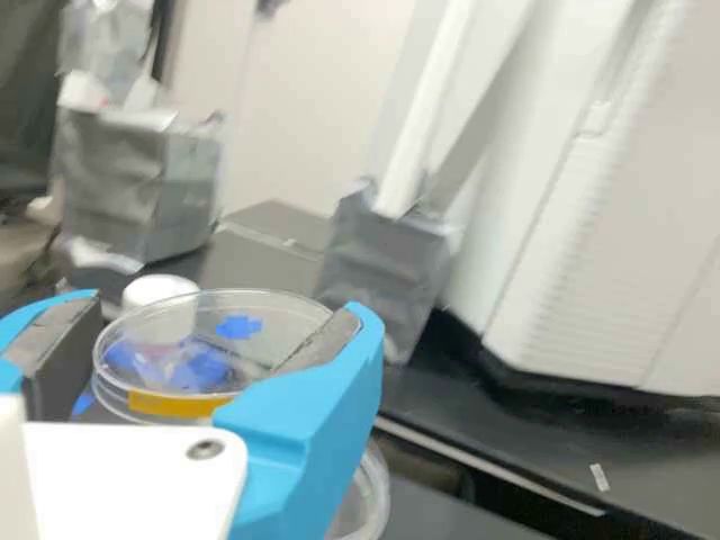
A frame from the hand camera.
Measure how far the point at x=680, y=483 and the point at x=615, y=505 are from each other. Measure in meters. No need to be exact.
That's roughly 0.08m.

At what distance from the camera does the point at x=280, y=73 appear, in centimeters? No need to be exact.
The point at x=280, y=73 sits about 122cm away.

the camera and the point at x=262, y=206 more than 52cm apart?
Yes.

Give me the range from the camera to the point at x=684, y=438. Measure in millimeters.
I'd estimate 417mm.

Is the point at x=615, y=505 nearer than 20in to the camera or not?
Yes.

